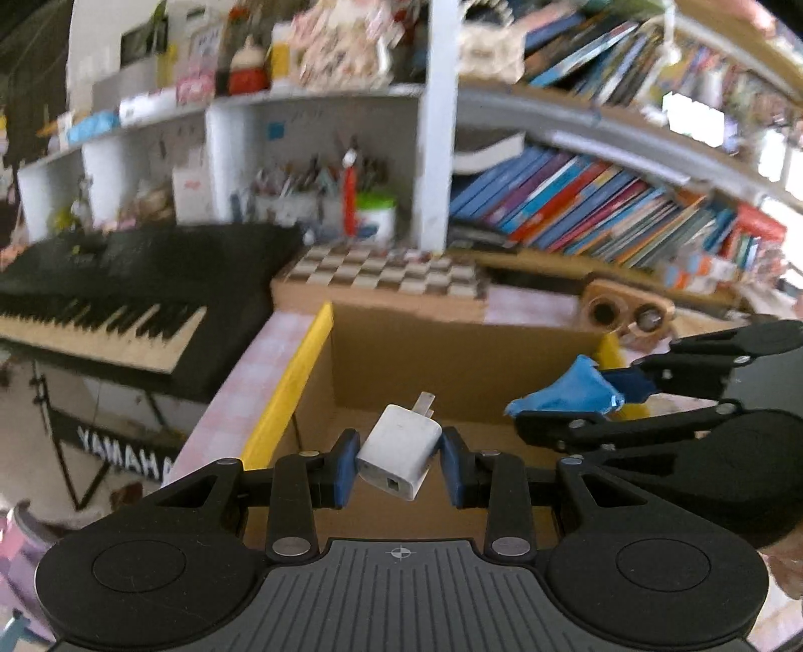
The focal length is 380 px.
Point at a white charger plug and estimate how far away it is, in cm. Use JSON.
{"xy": [398, 457], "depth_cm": 12.8}
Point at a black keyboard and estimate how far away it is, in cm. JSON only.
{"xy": [125, 291], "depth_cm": 48.2}
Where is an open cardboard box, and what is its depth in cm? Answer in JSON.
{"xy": [451, 351], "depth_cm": 31.0}
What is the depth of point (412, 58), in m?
0.449
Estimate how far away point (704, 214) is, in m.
0.544
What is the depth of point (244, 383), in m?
0.382
